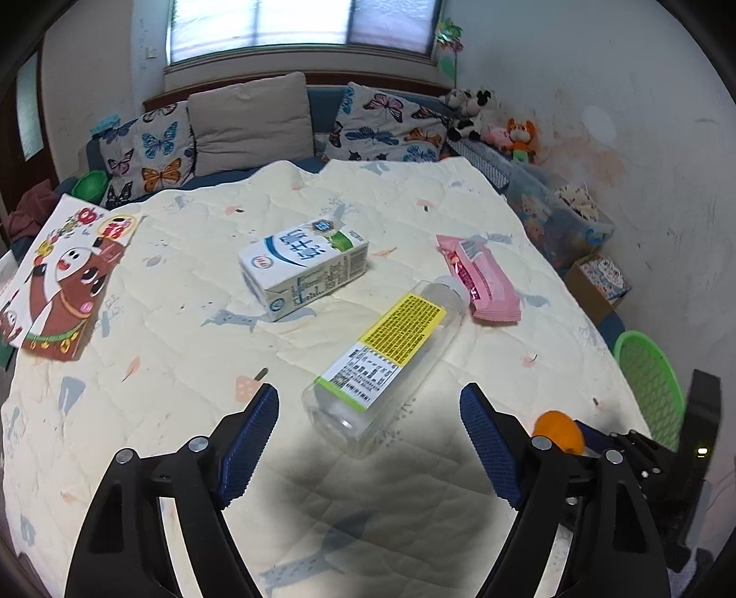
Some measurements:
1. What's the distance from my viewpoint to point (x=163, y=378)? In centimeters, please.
approx. 18.7 centimeters
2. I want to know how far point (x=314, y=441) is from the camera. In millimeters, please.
approx. 178 millimeters
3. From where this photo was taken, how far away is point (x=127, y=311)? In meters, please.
approx. 0.220 meters
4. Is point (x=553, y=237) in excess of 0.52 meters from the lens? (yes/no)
yes
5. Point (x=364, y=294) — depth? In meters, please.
approx. 0.268 meters
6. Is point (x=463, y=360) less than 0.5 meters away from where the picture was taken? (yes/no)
yes
